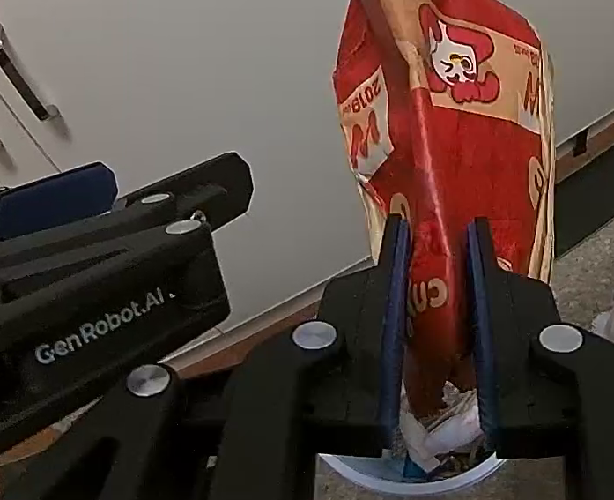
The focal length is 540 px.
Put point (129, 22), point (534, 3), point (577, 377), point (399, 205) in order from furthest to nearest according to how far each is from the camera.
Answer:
point (534, 3) > point (129, 22) > point (399, 205) > point (577, 377)

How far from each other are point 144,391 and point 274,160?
53.8 cm

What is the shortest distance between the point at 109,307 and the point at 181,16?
403mm

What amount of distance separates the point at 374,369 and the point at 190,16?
1.396 feet

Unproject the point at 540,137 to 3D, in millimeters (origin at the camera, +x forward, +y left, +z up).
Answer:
(133, -62, 29)

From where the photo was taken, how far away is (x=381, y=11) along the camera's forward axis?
4.53 inches

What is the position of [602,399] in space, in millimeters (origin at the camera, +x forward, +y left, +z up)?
(66, -38, -23)

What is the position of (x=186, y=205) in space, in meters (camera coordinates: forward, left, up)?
(0.130, 0.029, 0.009)

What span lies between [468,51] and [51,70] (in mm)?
417

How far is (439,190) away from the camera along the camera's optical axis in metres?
0.12

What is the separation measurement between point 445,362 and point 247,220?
56.1 cm

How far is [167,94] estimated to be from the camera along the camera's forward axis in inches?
19.20

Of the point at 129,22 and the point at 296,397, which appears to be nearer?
the point at 296,397

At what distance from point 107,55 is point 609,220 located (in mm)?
774

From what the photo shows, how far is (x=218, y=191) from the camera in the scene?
0.15 m

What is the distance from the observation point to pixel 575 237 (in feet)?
2.65

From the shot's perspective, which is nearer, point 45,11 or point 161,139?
point 45,11

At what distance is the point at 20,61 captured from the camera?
1.335 ft

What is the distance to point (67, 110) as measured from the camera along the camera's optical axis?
0.46 m

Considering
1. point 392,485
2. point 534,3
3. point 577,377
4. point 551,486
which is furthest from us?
point 551,486

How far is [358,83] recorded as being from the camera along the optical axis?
0.14m

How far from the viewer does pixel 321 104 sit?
22.23 inches

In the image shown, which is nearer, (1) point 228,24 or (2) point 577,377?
(2) point 577,377
